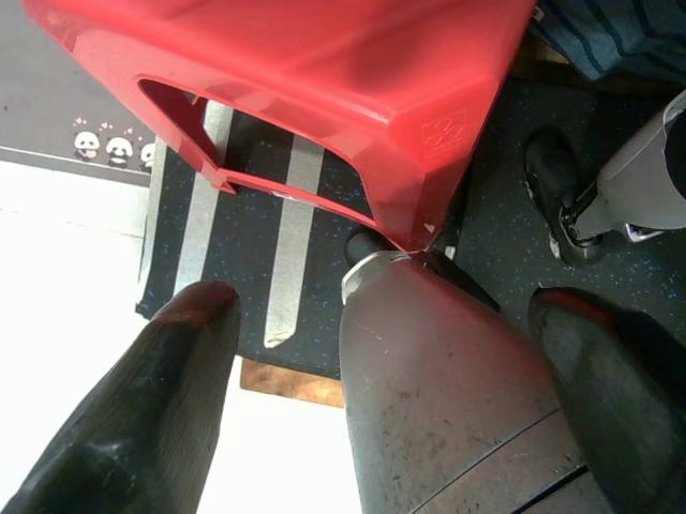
the floor mat at 75,87 camera range (m) = 0.70
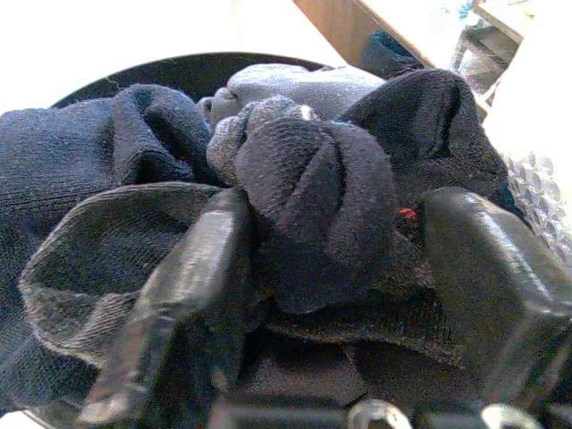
the dark clothes at 304,215 camera range (m) = 0.08
